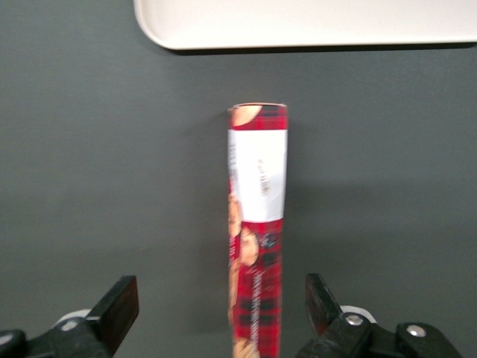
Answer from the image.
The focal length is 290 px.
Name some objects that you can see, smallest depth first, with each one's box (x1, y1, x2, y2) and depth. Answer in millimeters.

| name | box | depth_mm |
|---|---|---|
| red plaid cookie box | [229, 104, 288, 358] | 228 |
| white tray | [134, 0, 477, 49] | 279 |

